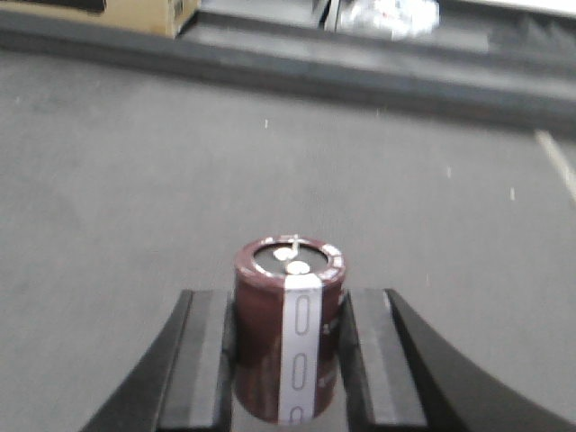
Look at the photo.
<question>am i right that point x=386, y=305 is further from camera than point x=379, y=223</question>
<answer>Nope.</answer>
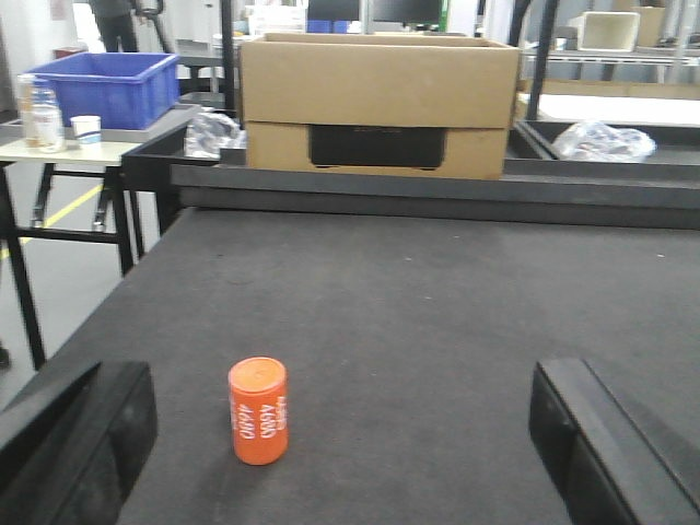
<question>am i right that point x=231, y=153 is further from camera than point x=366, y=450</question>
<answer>Yep.</answer>
